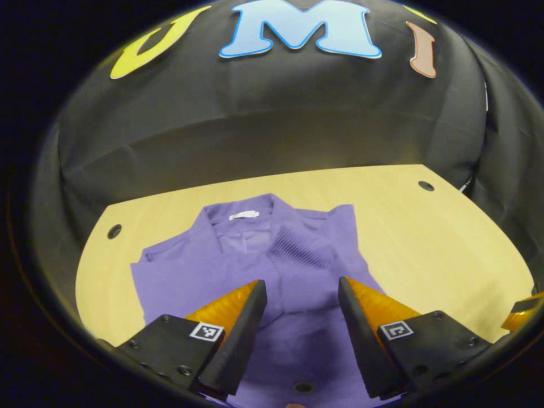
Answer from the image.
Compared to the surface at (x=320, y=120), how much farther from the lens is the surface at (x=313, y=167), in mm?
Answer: Around 89 millimetres
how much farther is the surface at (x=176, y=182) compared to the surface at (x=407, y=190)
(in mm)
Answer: Around 93 millimetres
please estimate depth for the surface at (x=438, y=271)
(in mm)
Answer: Around 184 millimetres
